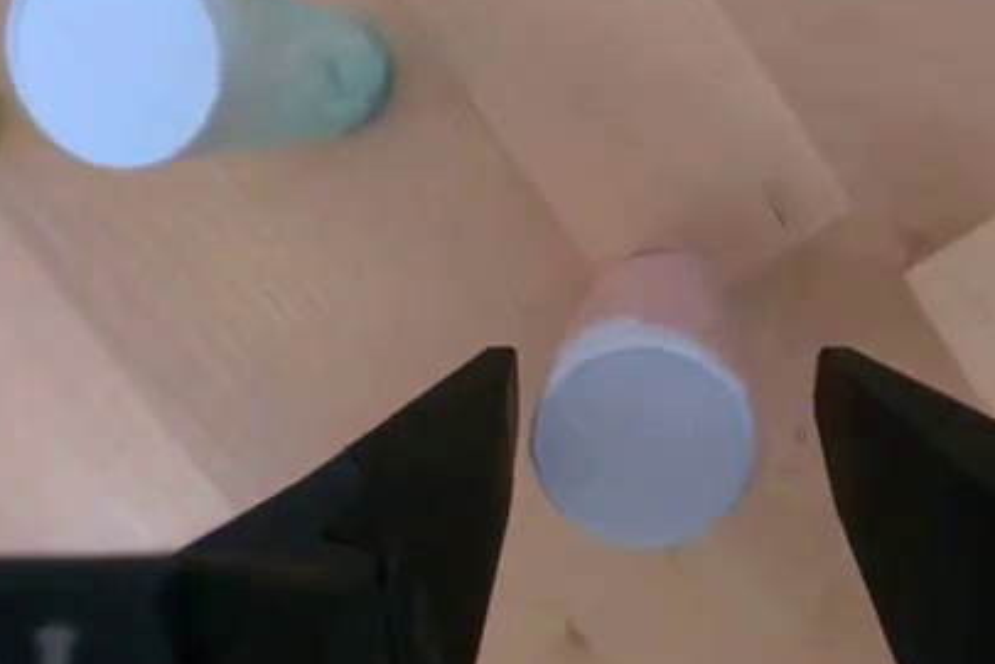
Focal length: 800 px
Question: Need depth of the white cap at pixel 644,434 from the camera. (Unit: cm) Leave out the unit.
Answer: 9

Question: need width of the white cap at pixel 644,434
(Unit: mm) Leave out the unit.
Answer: 24

